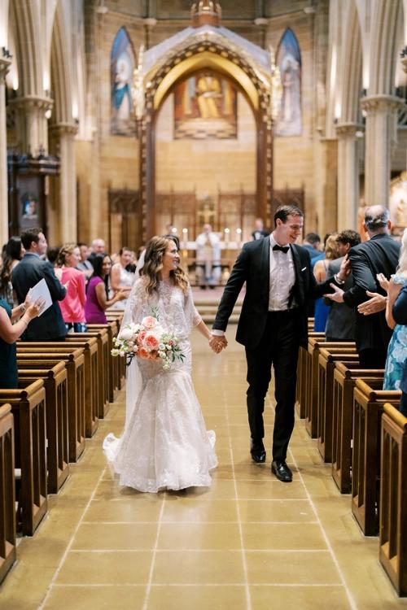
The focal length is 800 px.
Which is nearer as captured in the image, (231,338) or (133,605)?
(133,605)

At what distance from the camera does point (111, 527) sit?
14.7 feet

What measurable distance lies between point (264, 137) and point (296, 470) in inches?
647

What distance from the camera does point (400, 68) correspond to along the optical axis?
20891 millimetres

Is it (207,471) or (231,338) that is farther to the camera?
(231,338)

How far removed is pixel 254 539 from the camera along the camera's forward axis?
14.1 ft

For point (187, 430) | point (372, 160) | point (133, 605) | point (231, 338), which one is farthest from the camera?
point (372, 160)

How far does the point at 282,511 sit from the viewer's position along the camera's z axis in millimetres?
4770

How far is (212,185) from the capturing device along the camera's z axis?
24047 mm

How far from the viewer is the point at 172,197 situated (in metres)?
22.9

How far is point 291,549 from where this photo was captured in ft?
13.6

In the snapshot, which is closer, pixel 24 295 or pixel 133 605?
pixel 133 605

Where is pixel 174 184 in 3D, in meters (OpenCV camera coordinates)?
(-0.87, -3.62, 24.06)

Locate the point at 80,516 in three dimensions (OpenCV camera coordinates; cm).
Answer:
(-71, 123, 468)

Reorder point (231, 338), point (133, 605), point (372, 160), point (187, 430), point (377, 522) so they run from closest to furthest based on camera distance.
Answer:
1. point (133, 605)
2. point (377, 522)
3. point (187, 430)
4. point (231, 338)
5. point (372, 160)

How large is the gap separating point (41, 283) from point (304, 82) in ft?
63.3

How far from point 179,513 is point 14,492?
1.13 m

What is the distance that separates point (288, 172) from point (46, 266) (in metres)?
17.6

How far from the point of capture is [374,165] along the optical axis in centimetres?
1681

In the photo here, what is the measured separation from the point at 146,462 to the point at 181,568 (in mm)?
1346

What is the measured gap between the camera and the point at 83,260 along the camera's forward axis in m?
12.0

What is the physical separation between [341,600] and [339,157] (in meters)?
18.0

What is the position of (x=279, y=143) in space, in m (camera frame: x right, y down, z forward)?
(2.19, -4.65, 23.14)
